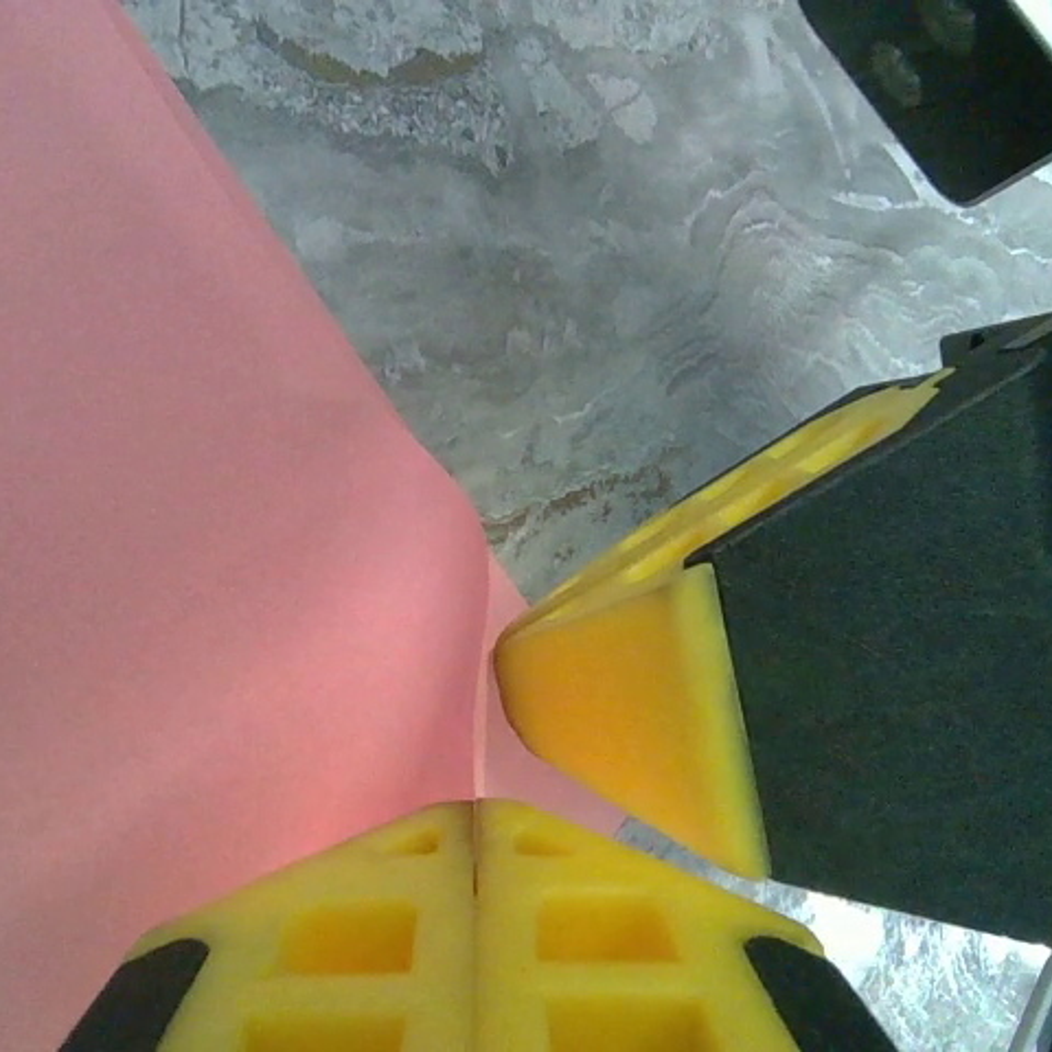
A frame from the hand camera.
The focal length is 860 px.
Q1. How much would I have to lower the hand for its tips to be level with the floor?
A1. ~3 centimetres

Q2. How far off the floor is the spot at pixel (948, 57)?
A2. ~6 centimetres

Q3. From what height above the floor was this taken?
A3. ~11 centimetres

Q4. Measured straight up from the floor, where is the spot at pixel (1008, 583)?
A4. ~7 centimetres

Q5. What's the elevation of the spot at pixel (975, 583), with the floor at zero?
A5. ~7 centimetres

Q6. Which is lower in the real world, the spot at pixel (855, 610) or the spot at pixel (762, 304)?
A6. the spot at pixel (762, 304)

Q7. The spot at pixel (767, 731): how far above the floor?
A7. ~5 centimetres

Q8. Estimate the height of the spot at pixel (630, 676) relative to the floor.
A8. ~4 centimetres

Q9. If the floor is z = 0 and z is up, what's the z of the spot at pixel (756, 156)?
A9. ~0 centimetres

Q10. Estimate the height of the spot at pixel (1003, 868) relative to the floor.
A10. ~7 centimetres

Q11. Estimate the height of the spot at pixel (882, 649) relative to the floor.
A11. ~6 centimetres

